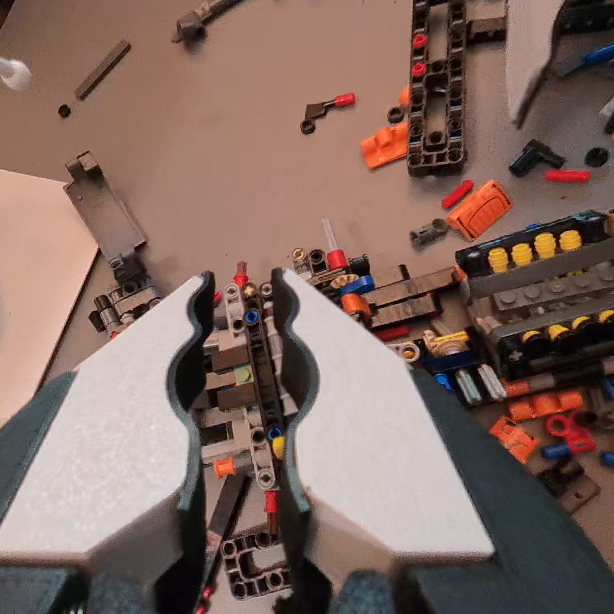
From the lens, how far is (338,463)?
0.247 ft

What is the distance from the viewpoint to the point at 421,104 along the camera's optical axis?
0.766ft

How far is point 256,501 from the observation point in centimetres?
20.6

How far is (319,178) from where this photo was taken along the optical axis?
0.250 metres

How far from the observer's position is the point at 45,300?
0.847ft

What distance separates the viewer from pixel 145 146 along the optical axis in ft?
0.923

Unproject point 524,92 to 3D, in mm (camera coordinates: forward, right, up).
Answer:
(181, 72, 74)

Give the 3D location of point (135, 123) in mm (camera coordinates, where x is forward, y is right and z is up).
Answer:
(289, -109, 113)

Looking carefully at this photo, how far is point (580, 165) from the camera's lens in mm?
225

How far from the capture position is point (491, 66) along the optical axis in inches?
9.82

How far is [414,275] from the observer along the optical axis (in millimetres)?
224
